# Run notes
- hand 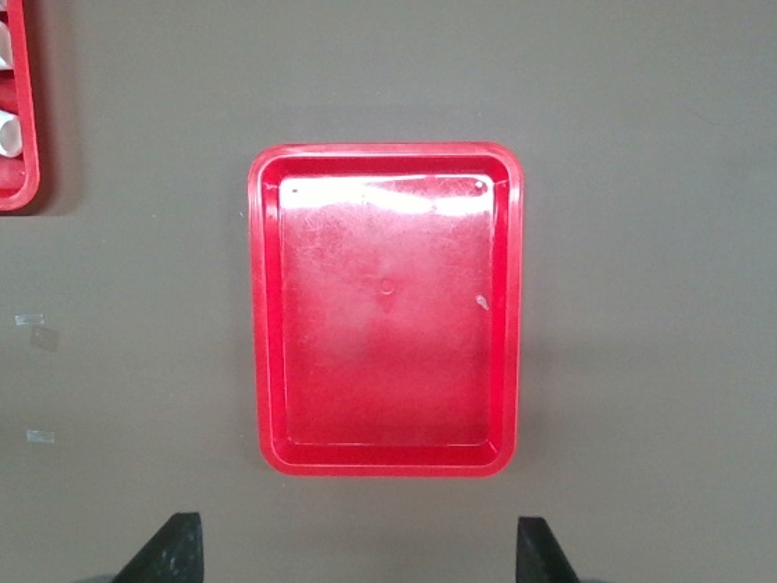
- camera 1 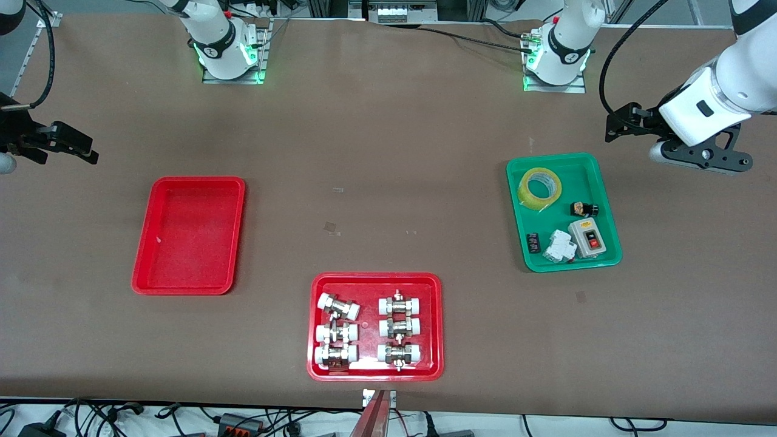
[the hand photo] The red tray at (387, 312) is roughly 0.26 meters across.
